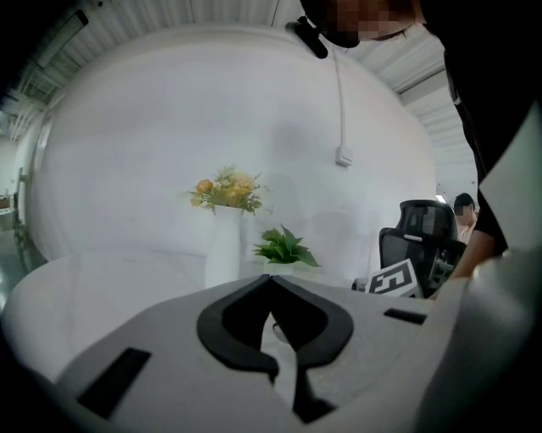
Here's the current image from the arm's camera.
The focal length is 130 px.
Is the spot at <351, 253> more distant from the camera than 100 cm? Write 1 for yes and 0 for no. 0
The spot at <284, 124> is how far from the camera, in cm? Around 53 cm.
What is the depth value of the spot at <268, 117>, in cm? Around 51 cm.
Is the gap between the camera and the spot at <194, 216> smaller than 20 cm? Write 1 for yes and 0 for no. 0
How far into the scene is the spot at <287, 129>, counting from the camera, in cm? Around 53 cm.
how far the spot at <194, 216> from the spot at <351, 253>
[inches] Around 33 in.
